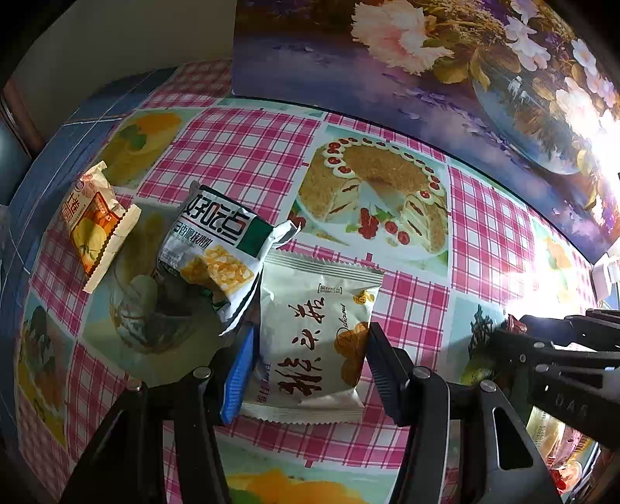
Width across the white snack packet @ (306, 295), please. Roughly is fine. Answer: roughly 5 cm
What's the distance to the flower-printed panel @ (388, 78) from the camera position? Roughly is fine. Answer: roughly 15 cm
